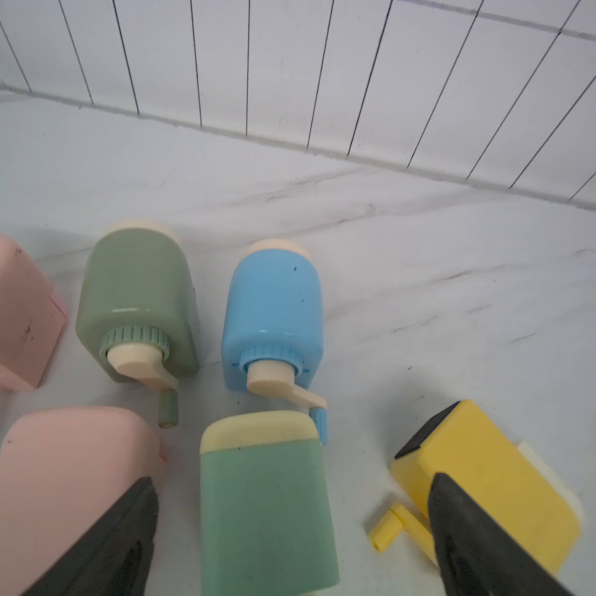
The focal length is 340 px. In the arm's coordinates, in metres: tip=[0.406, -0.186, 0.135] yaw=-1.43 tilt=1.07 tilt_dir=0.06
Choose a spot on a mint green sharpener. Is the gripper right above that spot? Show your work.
Mint green sharpener: pixel (265, 506)
Going straight down, the gripper lands at: (264, 502)
Error right in the image ≈ 0.001 m
Error up in the image ≈ -0.001 m
Image right, in the arm's axes = (cos(yaw), sin(yaw)) = (cos(-1.43), sin(-1.43)) = (0.140, -0.990)
Image up, in the arm's axes = (-sin(yaw), cos(yaw)) = (0.990, 0.140)
Move = error right × image right + error up × image up = 0.001 × (0.140, -0.990) + (-0.001) × (0.990, 0.140) = (-0.001, -0.001) m
Target = tip + move = (0.406, -0.186) + (-0.001, -0.001) = (0.405, -0.187) m
Length of the move = √((-0.001)² + (-0.001)²) = 0.001 m
Lined up (within 0.02 m)? 0.001 < 0.02, so yes
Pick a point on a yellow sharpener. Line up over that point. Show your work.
Yellow sharpener: pixel (492, 484)
Going straight down, the gripper lands at: (264, 502)
Error right in the image ≈ 0.121 m
Error up in the image ≈ 0.011 m
Image right, in the arm's axes = (cos(yaw), sin(yaw)) = (cos(-1.43), sin(-1.43)) = (0.140, -0.990)
Image up, in the arm's axes = (-sin(yaw), cos(yaw)) = (0.990, 0.140)
Move = error right × image right + error up × image up = 0.121 × (0.140, -0.990) + 0.011 × (0.990, 0.140) = (0.028, -0.118) m
Target = tip + move = (0.406, -0.186) + (0.028, -0.118) = (0.434, -0.304) m
Length of the move = √(0.028² + (-0.118)²) = 0.121 m
Lined up before moving (within 0.02 m)? 0.121 ≥ 0.02, so no
